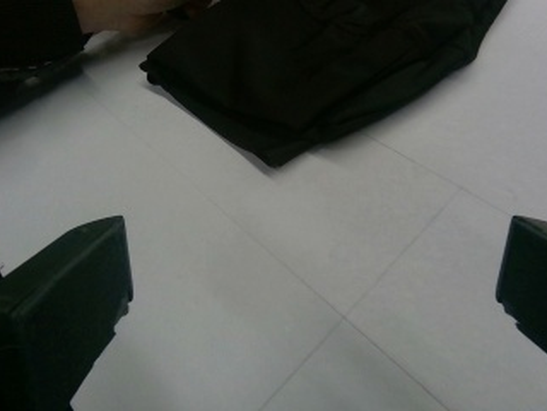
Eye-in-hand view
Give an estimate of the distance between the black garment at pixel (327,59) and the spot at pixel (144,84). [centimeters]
13.9 centimeters

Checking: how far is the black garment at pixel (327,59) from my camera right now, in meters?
0.237 meters

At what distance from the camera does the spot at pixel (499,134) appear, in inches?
8.0 inches

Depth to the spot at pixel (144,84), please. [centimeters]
28.0 centimeters

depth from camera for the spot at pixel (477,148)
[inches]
7.9 inches

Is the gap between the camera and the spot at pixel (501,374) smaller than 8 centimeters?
no

